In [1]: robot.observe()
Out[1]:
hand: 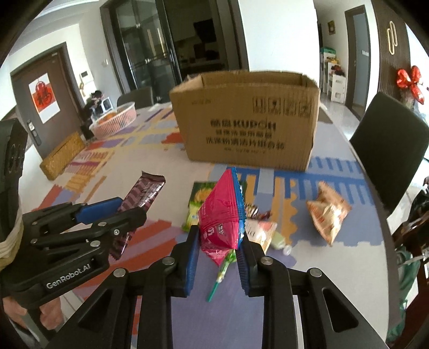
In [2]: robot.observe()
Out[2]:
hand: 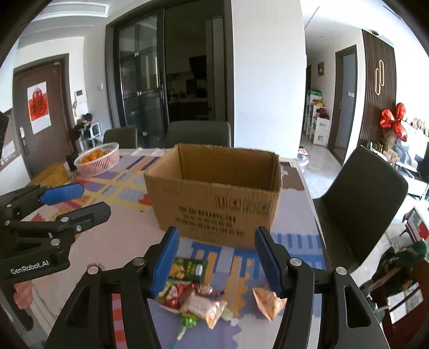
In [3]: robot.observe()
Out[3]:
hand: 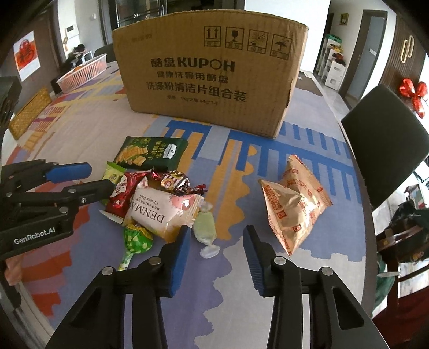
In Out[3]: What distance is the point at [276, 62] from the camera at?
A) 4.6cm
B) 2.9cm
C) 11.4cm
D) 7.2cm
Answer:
C
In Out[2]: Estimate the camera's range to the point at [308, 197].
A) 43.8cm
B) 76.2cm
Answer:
A
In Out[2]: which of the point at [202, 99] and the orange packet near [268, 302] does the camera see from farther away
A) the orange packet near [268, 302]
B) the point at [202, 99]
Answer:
B
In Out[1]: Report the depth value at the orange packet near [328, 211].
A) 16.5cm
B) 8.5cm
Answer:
A
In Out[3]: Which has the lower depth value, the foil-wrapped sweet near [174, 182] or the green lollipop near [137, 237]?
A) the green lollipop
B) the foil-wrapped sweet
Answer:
A
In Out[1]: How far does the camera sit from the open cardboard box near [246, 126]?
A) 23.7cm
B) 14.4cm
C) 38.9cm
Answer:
A
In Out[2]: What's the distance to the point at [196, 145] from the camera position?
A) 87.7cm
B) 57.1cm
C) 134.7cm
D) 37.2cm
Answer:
D
